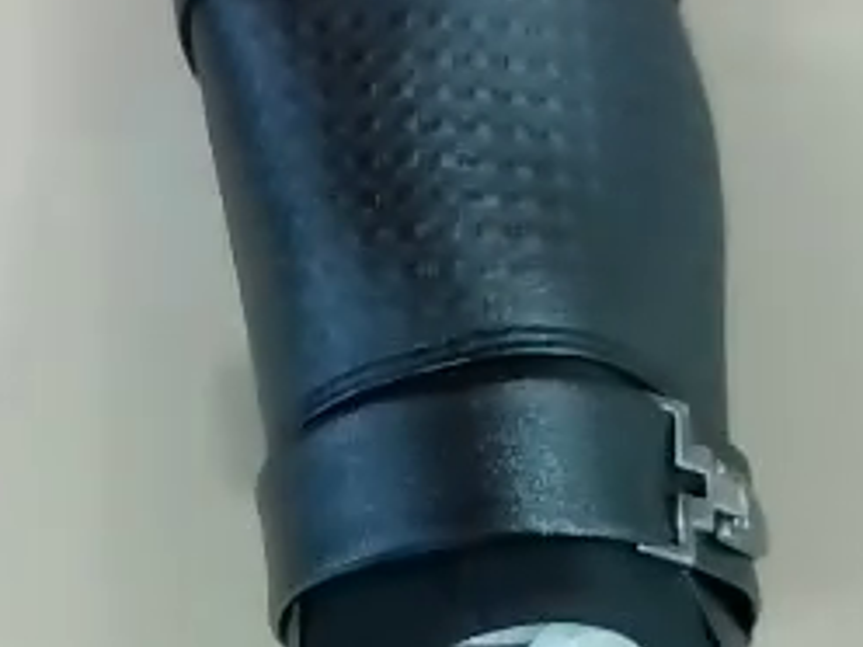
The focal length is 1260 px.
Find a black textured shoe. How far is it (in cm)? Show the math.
Pixel: (457, 113)
Endpoints: (261, 401), (722, 329)
Size in pixels = √((722 - 261)² + (401 - 329)²) = 467 px
Actual size ≈ 7.0 cm
Depth = focal length · actual size / size in pixels = 1260 · 7.0 / 467 = 18.9 cm
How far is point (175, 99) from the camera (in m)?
0.235
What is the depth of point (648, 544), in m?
0.164
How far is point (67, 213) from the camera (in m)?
0.245
